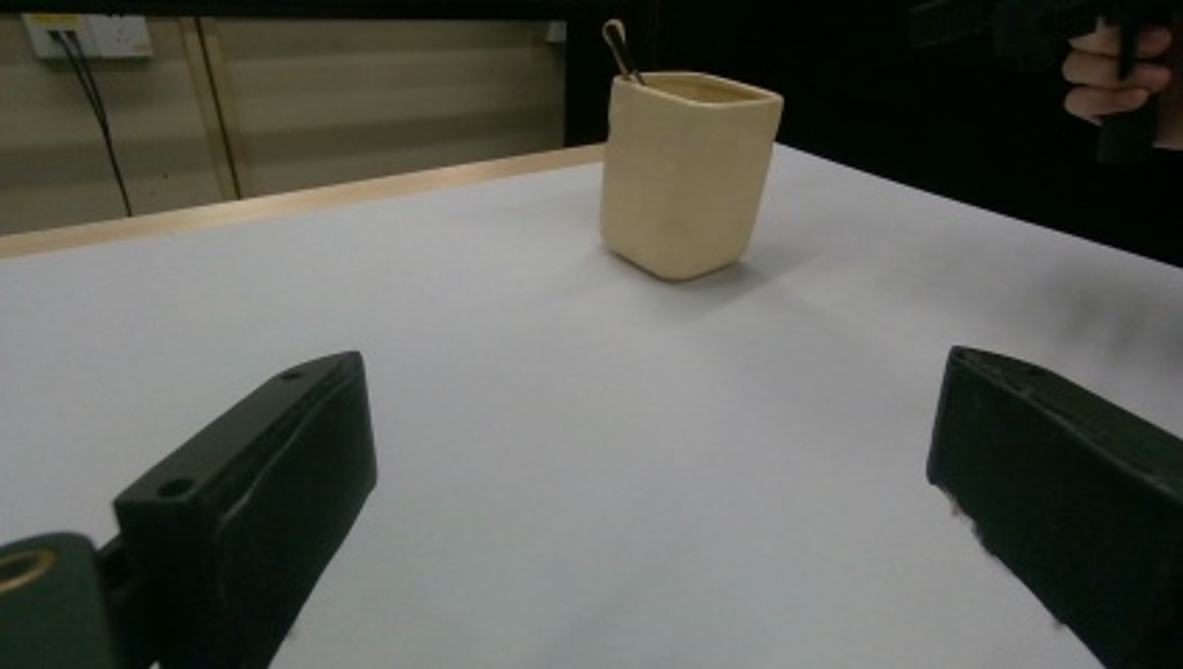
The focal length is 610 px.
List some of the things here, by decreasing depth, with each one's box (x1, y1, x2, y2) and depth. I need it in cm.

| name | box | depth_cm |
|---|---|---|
| white power outlet | [86, 14, 153, 59] | 109.5 |
| beige ceramic cup | [600, 72, 784, 282] | 33.4 |

